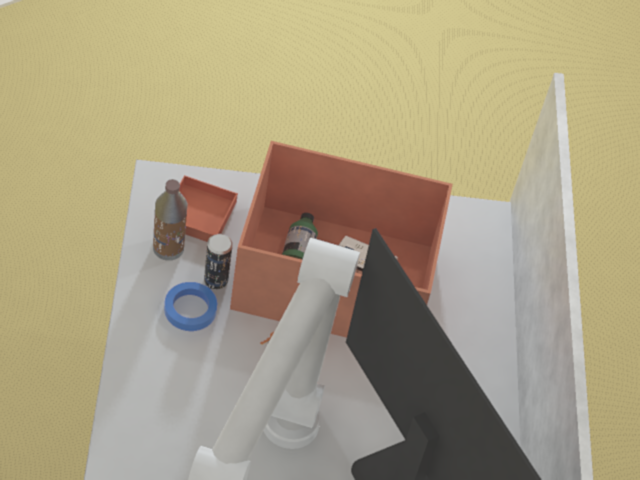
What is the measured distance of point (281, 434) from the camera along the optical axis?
2.987m

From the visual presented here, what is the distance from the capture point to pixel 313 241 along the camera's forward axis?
2796 mm

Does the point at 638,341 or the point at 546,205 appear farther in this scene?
the point at 638,341

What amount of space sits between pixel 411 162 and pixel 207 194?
114.4 cm

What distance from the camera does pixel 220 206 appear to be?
11.038 feet

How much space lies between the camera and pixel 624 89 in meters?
4.684

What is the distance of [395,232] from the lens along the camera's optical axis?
10.998 ft

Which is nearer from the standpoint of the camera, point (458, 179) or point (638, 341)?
point (638, 341)

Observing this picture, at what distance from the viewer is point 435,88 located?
15.053 feet

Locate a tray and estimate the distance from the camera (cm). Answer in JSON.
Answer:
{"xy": [206, 207], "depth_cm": 335.8}

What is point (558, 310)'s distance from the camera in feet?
9.426

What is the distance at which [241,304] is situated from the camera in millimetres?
3177

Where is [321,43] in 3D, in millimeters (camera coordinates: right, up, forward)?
(5, 609, 4648)

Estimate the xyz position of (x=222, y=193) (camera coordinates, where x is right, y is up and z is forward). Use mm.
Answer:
(-219, 104, 3370)

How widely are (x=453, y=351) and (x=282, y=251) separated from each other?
0.804m

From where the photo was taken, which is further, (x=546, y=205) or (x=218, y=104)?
(x=218, y=104)

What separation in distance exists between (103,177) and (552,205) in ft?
5.282

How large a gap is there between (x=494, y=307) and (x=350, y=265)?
2.035 ft
